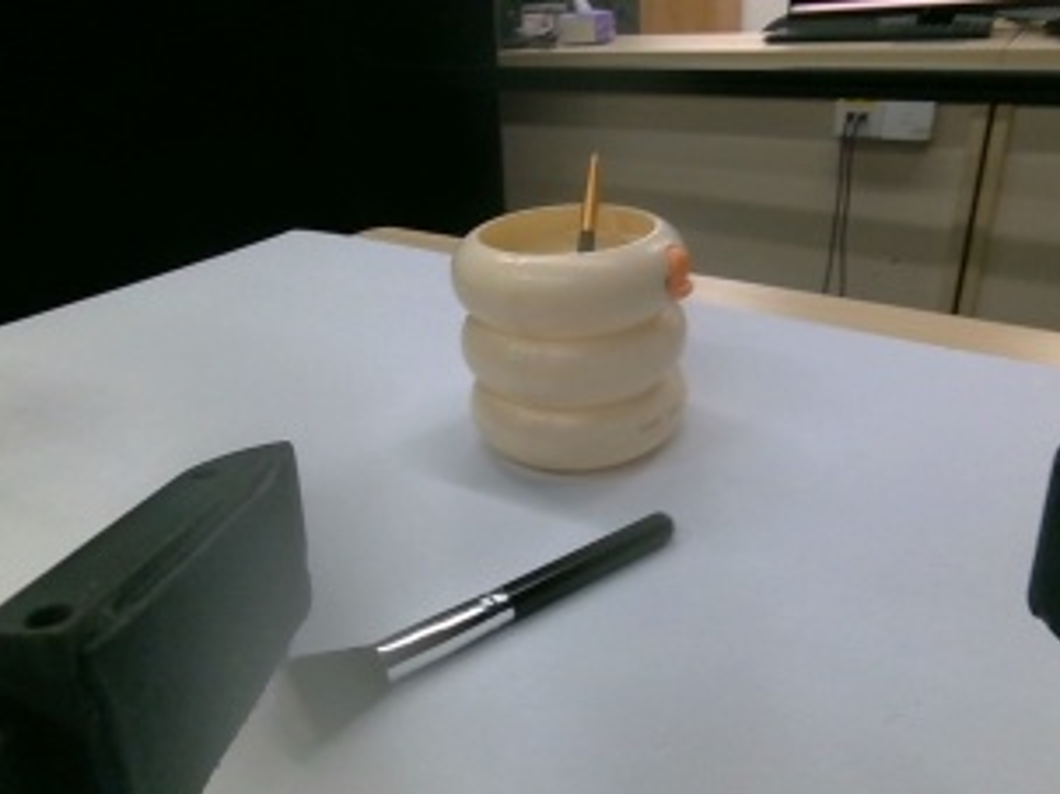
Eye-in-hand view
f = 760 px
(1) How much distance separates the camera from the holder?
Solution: 0.302 metres.
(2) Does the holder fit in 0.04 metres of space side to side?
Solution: No.
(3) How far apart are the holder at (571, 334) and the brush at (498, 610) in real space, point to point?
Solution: 0.111 metres.
